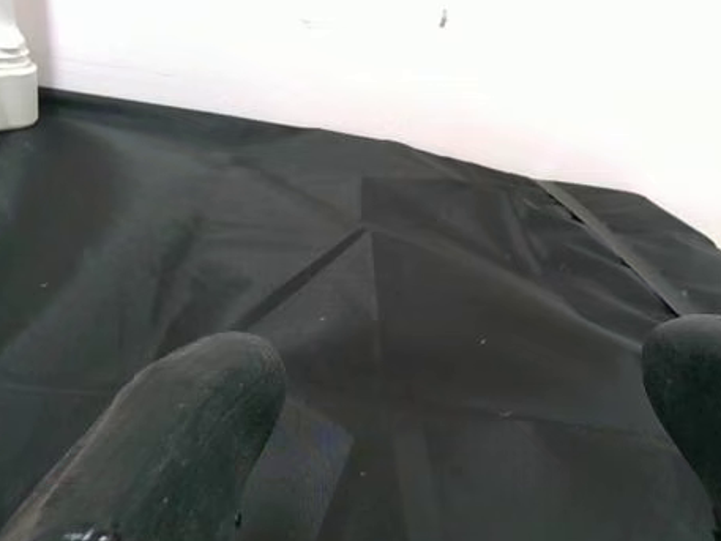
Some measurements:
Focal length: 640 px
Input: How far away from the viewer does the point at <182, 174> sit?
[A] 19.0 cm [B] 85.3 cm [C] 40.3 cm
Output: C
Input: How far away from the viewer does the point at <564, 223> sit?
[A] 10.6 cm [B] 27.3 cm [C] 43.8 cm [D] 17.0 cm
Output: C
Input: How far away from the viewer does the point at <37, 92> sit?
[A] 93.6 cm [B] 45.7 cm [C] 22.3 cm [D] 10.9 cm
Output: B
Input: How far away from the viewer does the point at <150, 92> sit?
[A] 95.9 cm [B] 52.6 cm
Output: B
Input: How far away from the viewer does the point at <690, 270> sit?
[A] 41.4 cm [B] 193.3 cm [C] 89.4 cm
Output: A
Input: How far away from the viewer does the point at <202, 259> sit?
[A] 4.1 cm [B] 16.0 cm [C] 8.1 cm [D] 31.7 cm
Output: D
